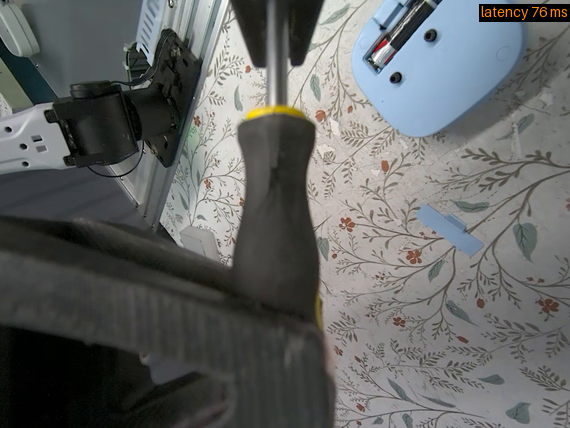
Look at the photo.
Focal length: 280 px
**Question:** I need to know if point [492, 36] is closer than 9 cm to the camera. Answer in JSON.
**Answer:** {"estimate": false}

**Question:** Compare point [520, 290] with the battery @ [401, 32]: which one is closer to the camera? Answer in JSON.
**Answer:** {"estimate": "battery @ [401, 32]"}

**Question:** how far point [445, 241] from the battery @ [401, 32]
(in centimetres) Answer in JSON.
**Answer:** {"estimate_cm": 17.0}

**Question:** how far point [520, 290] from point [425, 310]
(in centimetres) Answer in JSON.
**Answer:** {"estimate_cm": 8.8}

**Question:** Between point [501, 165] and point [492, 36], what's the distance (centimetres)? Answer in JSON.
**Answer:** {"estimate_cm": 9.2}

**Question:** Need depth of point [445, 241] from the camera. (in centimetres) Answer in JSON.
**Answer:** {"estimate_cm": 25.9}

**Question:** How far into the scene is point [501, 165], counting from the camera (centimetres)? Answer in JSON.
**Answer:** {"estimate_cm": 21.2}

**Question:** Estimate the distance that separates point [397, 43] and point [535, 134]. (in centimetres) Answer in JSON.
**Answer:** {"estimate_cm": 11.3}

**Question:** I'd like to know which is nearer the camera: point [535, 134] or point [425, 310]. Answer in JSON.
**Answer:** {"estimate": "point [535, 134]"}

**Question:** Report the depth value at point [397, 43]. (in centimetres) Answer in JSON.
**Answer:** {"estimate_cm": 18.8}

